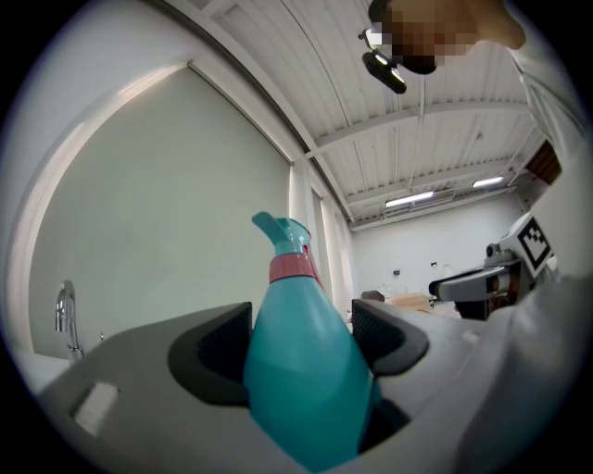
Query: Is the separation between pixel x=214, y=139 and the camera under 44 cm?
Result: nope
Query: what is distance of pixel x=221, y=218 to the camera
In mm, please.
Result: 718
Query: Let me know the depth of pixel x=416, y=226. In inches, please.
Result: 124.5
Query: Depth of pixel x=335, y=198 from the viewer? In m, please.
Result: 2.979
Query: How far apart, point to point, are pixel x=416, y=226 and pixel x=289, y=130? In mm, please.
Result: 3907
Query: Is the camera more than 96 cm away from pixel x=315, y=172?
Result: yep
